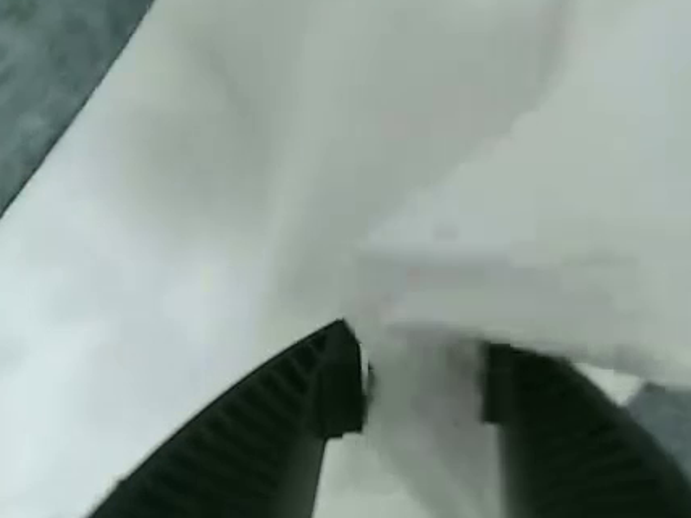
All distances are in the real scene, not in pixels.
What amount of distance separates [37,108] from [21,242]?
0.028 m

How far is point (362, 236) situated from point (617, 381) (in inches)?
2.29

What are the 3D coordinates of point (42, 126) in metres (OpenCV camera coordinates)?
(-0.062, -0.028, 0.156)

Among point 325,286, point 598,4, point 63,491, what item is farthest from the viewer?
point 63,491

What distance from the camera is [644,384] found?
0.495 ft

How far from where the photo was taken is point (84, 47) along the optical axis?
0.151 metres

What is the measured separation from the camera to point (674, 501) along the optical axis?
3.22 inches

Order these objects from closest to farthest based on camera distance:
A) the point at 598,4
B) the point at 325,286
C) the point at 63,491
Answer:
the point at 598,4, the point at 325,286, the point at 63,491

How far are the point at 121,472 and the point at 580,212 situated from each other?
115mm

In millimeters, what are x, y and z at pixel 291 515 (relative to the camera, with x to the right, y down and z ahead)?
(-7, 33, 98)

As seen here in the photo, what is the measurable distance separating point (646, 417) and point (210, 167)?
0.106 meters

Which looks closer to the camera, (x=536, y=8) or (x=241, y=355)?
(x=536, y=8)

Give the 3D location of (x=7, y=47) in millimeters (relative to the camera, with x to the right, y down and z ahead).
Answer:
(-69, -43, 153)

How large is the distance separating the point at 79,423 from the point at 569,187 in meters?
0.117

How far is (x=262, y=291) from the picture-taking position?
15.6 centimetres

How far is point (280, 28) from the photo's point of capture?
14.4 centimetres

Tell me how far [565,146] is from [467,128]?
19mm

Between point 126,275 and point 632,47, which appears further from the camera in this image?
point 126,275

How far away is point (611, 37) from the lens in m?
0.126

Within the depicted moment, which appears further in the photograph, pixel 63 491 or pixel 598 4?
pixel 63 491

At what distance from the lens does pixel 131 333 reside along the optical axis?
162 millimetres

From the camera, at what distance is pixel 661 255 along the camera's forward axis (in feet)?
0.435

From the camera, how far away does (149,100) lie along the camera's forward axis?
0.151 m
